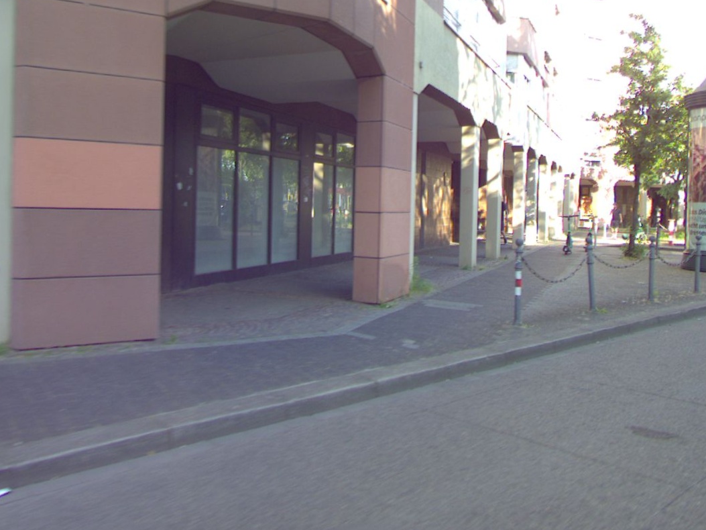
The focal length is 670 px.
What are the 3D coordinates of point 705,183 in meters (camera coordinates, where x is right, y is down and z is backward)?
(8.68, -1.99, -17.47)

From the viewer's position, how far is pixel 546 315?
9239 millimetres

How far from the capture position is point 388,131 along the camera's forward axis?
30.4 feet

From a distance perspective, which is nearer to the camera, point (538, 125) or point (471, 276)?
point (471, 276)

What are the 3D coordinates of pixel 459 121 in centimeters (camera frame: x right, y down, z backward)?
(239, -313, -1518)

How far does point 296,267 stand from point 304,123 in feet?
9.09

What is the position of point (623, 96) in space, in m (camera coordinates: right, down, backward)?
(7.85, -4.77, -20.13)

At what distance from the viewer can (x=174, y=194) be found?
30.6 ft

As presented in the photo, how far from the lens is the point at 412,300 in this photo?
9.83 metres

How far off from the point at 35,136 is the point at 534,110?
20549 mm

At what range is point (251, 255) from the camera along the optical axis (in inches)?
452

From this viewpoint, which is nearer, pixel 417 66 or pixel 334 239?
pixel 417 66

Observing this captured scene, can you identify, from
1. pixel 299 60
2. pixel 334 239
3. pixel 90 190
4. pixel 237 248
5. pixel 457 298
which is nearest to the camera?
pixel 90 190

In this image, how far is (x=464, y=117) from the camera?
15.0 m

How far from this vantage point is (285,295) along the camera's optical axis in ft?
31.3

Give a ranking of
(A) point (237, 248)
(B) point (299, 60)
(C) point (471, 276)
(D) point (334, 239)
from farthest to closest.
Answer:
1. (D) point (334, 239)
2. (C) point (471, 276)
3. (A) point (237, 248)
4. (B) point (299, 60)

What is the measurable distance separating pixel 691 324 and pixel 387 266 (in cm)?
438

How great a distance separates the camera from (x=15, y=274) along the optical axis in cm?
569

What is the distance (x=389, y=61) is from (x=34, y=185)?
5.23 meters

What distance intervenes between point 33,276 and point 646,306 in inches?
342

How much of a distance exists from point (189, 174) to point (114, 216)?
3.56 m

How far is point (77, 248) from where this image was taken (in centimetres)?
593

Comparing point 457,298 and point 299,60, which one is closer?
point 299,60
